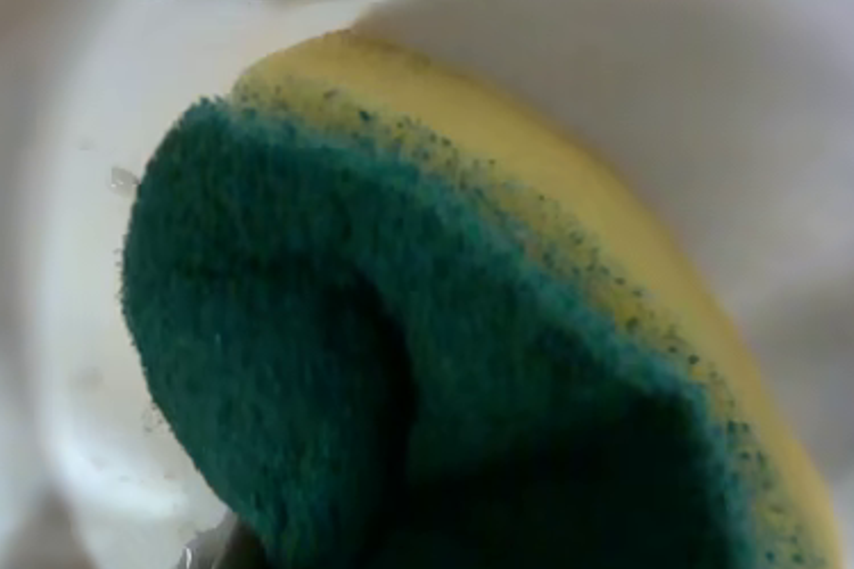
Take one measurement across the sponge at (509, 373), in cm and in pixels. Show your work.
Real size ≈ 6.4 cm
Endpoints: (234, 509), (700, 280)
Size in pixels = √((700 - 234)² + (509 - 280)²) = 519 px
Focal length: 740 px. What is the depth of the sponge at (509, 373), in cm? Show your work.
Distance = focal length · real size / size in pixels = 740 · 6.4 / 519 = 9.1 cm
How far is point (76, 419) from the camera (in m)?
0.111
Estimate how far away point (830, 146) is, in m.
0.088
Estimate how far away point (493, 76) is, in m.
0.094
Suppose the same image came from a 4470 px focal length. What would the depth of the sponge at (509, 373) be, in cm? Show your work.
Distance = focal length · real size / size in pixels = 4470 · 6.4 / 519 = 55.1 cm
